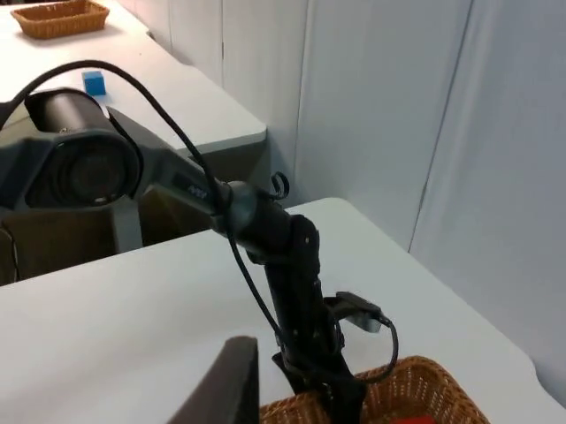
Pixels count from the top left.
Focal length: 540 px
Pixel (55, 262) and pixel (431, 314): which one is nearer to the camera? Reply in plain English.
Answer: For pixel (55, 262) versus pixel (431, 314), closer to the camera is pixel (431, 314).
Say which is nearer to the lens: pixel (42, 127) or pixel (32, 256). Reply in plain English.
Answer: Of pixel (42, 127) and pixel (32, 256), the one in front from the camera's view is pixel (42, 127).
I'd like to know which is nearer the camera: pixel (496, 367) or pixel (22, 251). Reply in plain English.
Answer: Weighing pixel (496, 367) against pixel (22, 251) for camera distance, the nearer is pixel (496, 367).
How far does pixel (220, 329) lie from the point of view of this shot? (Unit: centimetres) Reply in plain English.
Answer: The estimated depth of pixel (220, 329) from the camera is 80.1 cm.
How much distance lies between pixel (431, 314) and pixel (496, 367), point to point? (Unit: centimetres) Reply in plain English.
Answer: The actual distance between pixel (431, 314) and pixel (496, 367) is close to 12.5 cm.
Between pixel (22, 251) and pixel (42, 127), how far is it? (Unit: centimetres) Reply in plain English.
Answer: The Euclidean distance from pixel (42, 127) to pixel (22, 251) measures 193.0 cm.
